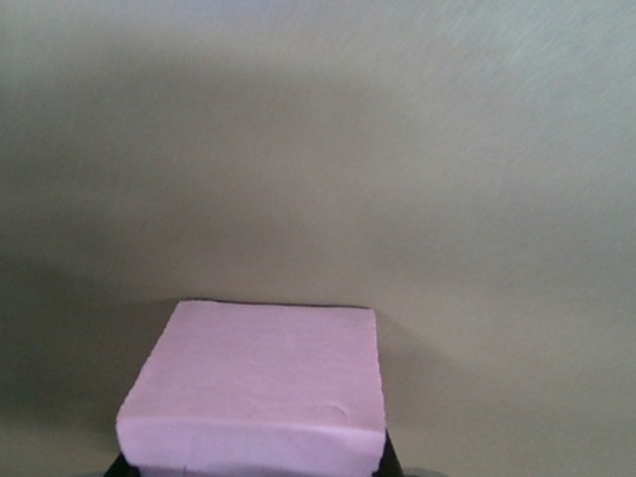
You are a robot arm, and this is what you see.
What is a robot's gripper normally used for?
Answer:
A gripper is normally used for grasping and moving objects.
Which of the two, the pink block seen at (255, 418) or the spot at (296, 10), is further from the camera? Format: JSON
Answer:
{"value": "spot at (296, 10)"}
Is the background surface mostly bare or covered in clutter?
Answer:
The background surface is mostly bare.
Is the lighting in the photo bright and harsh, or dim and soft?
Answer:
The lighting is fairly dim and soft, with blurry shadows.
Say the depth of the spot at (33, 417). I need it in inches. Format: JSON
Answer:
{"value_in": 7.4}
